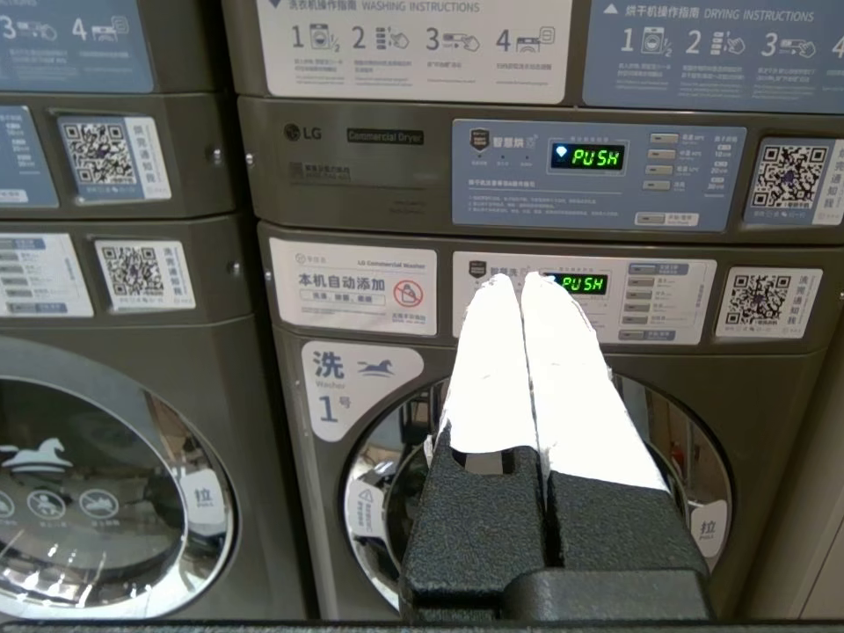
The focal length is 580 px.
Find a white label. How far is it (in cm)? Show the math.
Pixel: (475, 51)
Edge pixels: (264, 52), (568, 52)
Apparent span = 568 - 264 = 304 px
True span ~ 28.2 cm
Distance = focal length * true span / apparent span = 580 * 28.2 / 304 = 53.8 cm
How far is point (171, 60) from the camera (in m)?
0.57
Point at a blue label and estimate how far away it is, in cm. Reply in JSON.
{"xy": [764, 55], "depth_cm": 51.0}
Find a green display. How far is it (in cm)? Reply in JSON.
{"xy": [588, 287], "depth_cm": 62.0}
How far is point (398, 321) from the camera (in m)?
0.65
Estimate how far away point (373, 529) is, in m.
0.81
